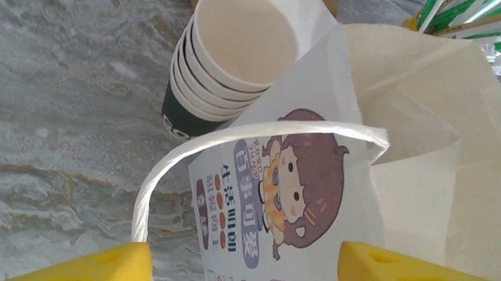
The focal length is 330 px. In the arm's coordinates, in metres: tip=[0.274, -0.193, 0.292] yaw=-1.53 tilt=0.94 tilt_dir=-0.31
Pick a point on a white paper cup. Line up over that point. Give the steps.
White paper cup: pixel (244, 40)
Spot straight below the gripper: (124, 274)
Error right in the image ≈ 0.061 m
Error up in the image ≈ 0.198 m
Image right, in the arm's axes = (cos(yaw), sin(yaw)) = (cos(-1.53), sin(-1.53)) = (0.041, -0.999)
Image up, in the arm's axes = (-sin(yaw), cos(yaw)) = (0.999, 0.041)
Move = error right · image right + error up · image up = 0.061 · (0.041, -0.999) + 0.198 · (0.999, 0.041) = (0.200, -0.053) m
New position = tip + move = (0.274, -0.193) + (0.200, -0.053) = (0.474, -0.246) m
Distance to move = √(0.200² + (-0.053)²) = 0.207 m
Lined up to begin with (within 0.02 m)? 0.207 ≥ 0.02, so no
